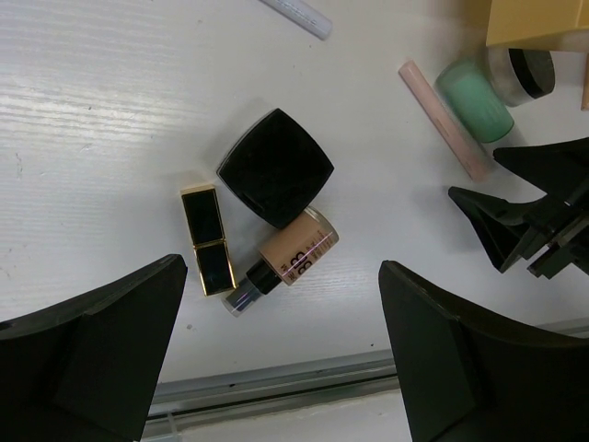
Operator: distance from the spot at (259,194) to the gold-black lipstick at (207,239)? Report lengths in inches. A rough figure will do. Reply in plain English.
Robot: As the crow flies, the spot at (259,194) to the gold-black lipstick at (207,239) is 2 inches.
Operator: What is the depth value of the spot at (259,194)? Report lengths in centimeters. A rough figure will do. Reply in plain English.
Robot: The spot at (259,194) is at a depth of 25 centimeters.
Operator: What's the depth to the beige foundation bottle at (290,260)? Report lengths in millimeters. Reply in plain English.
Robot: In camera coordinates, the beige foundation bottle at (290,260) has a depth of 255 millimeters.
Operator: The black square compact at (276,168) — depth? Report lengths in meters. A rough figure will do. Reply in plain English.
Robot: Seen from the camera, the black square compact at (276,168) lies at a depth of 0.25 meters.
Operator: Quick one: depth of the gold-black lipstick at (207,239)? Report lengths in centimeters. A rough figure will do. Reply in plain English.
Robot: The gold-black lipstick at (207,239) appears at a camera distance of 25 centimeters.
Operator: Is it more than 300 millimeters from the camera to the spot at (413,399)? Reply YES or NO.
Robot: NO
